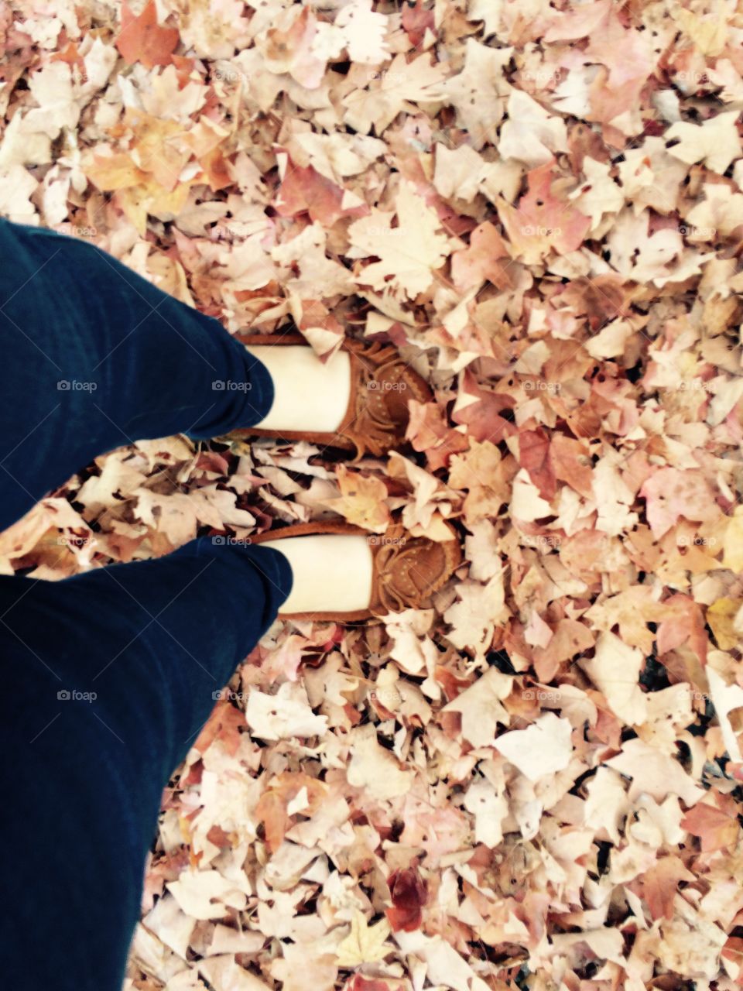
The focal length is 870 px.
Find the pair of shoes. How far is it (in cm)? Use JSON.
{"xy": [375, 437], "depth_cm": 85.6}
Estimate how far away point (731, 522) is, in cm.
80.0
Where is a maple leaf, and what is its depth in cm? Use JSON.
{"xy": [399, 245], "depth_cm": 80.4}
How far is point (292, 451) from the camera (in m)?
0.874
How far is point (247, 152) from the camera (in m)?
0.823
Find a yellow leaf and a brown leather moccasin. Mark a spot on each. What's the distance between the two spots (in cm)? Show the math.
Yellow leaf: pixel (361, 501), depth ≈ 85.8 cm
Brown leather moccasin: pixel (390, 568), depth ≈ 85.4 cm
Difference across the image ≈ 7.2 cm
Depth difference = 85.8 − 85.4 = 0.4 cm
Straight-line distance = √(difference across the image² + depth difference²) = √(7.2² + 0.4²) = 7.2 cm
